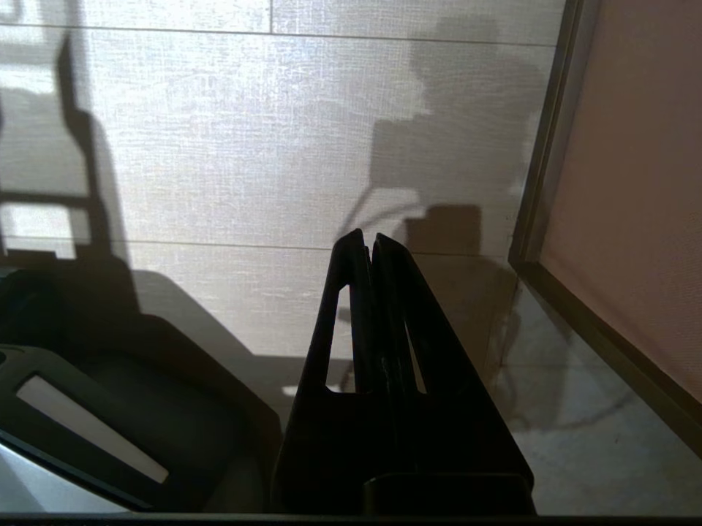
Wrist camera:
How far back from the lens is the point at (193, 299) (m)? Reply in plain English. The z-distance from the camera to the point at (193, 299) is 0.500 m.
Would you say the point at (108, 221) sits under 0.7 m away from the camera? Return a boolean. true
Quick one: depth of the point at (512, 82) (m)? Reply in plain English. From the viewpoint of this photo, the point at (512, 82) is 0.426 m away.
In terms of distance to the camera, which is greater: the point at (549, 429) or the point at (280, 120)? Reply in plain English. Measured from the camera, the farther of the point at (549, 429) and the point at (280, 120) is the point at (549, 429).
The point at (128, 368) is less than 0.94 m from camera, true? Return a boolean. true
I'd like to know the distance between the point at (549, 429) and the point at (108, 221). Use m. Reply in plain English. Taking depth into account, the point at (549, 429) and the point at (108, 221) are 0.550 m apart.
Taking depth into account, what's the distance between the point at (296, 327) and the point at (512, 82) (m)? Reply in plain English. From the point at (296, 327) to the point at (512, 82) it is 0.322 m.
